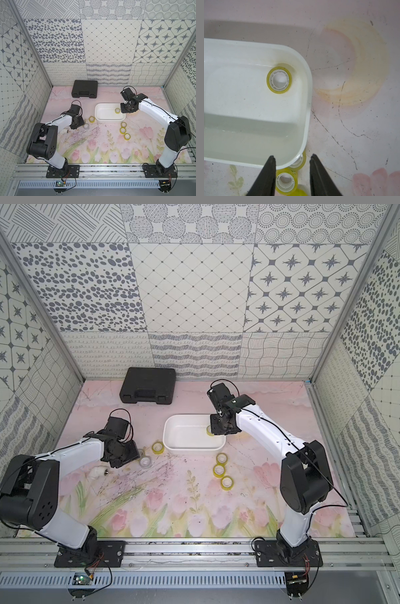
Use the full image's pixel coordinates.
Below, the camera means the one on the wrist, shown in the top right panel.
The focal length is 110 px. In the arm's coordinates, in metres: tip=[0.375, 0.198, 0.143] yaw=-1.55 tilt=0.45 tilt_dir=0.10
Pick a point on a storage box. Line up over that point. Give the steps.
Storage box: at (230, 42)
Spot straight below the gripper: (294, 124)
Error right in the picture ≈ -0.089 m
Error up in the picture ≈ 0.122 m
Picture right, in the arm's axes = (cos(yaw), sin(yaw)) = (cos(-1.55), sin(-1.55)) = (0.021, -1.000)
Picture up, in the arm's axes = (-sin(yaw), cos(yaw)) = (1.000, 0.021)
Move = error right · picture right + error up · picture up = -0.089 · (0.021, -1.000) + 0.122 · (1.000, 0.021) = (0.120, 0.092) m
Target = tip + move = (0.375, 0.198) + (0.120, 0.092) = (0.495, 0.290) m
Length of the move = √(0.120² + 0.092²) = 0.151 m
Already lined up (within 0.02 m)? 0.151 ≥ 0.02, so no
